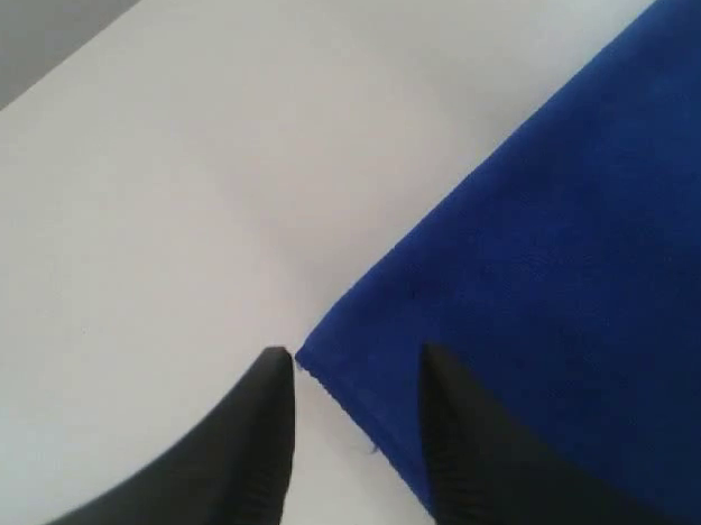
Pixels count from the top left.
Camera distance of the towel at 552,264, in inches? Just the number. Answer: 7.7
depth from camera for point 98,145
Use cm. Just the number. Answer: 29.5
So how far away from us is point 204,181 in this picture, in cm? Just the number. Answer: 26.9
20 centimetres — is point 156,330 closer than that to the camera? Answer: no
